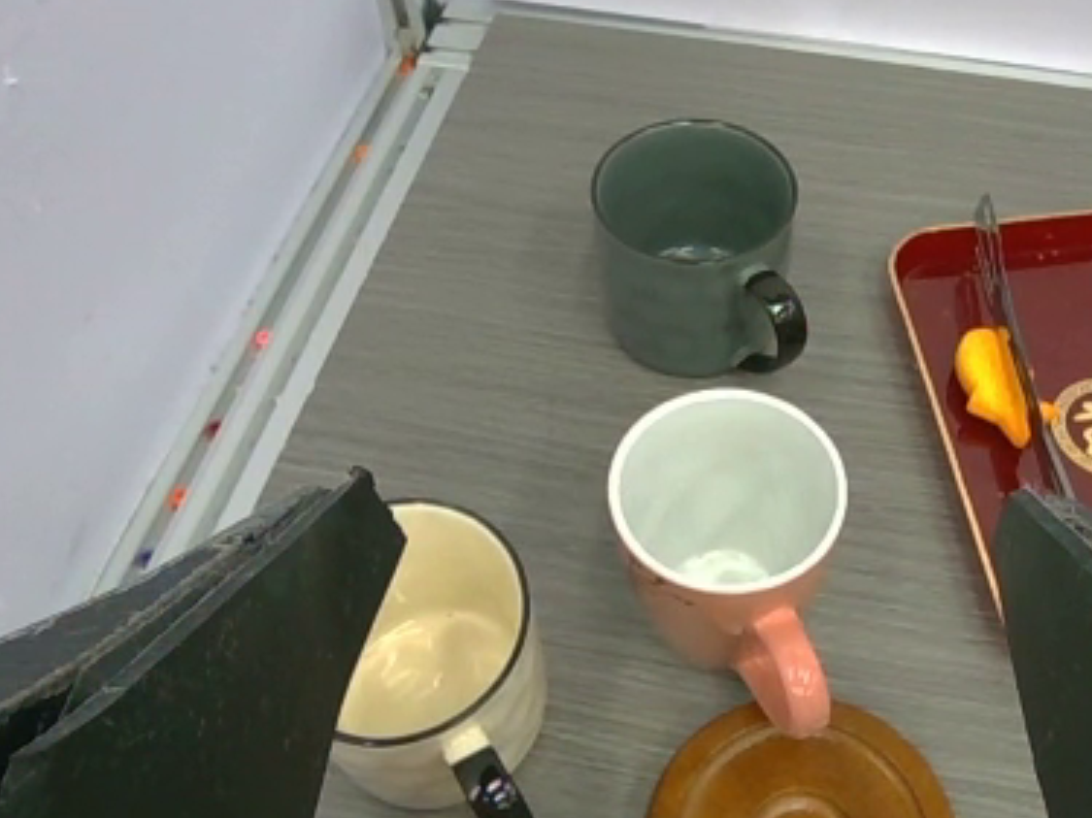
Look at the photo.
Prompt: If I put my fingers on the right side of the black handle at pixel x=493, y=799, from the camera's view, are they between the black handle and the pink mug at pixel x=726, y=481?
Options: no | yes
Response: yes

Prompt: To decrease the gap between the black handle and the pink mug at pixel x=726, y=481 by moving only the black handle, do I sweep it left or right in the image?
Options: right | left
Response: right

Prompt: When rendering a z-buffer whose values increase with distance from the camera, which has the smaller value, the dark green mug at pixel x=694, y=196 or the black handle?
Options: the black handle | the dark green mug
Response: the black handle

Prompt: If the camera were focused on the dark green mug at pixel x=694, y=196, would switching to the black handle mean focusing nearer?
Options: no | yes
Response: yes

